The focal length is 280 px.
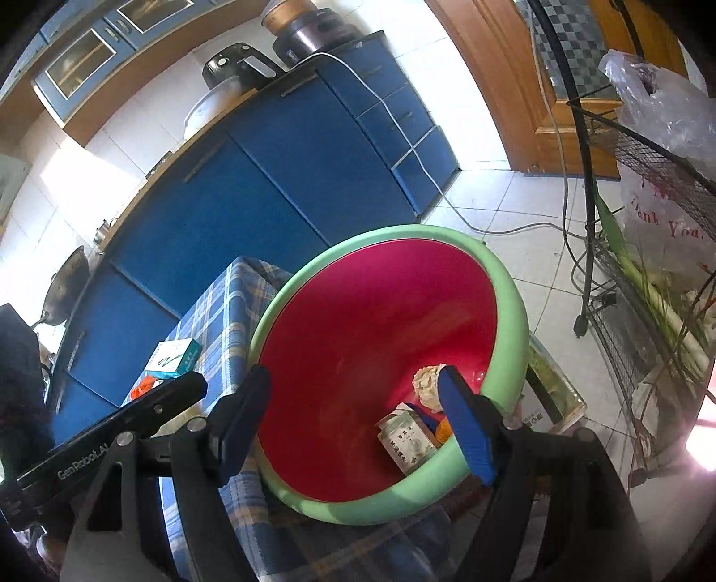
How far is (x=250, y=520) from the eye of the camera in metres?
0.11

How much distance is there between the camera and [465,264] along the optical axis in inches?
7.91

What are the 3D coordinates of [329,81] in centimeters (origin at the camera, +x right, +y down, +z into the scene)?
(-8.6, -71.3, 70.7)

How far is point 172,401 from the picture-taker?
120 millimetres

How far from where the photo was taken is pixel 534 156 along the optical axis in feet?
2.62

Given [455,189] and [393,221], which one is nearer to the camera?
[393,221]

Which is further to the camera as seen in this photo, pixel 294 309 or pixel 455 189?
pixel 455 189

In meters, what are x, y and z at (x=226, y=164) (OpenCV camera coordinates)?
(-0.346, -0.355, 0.622)

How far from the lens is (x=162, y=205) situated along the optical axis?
54.7 centimetres

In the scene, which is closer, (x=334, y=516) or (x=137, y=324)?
(x=334, y=516)

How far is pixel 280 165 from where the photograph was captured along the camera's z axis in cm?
71.7

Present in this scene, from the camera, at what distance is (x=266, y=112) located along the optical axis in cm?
63.5

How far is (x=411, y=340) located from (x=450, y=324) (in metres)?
0.06

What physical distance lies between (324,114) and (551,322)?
2.954 feet

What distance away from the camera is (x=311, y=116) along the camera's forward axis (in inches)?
28.29

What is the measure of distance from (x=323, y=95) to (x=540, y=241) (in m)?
0.84

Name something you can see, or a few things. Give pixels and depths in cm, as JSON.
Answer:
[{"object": "basin", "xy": [514, 305], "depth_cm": 12.2}, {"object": "small green-white carton", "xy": [410, 440], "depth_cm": 29.9}]

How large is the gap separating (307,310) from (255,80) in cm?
86.6
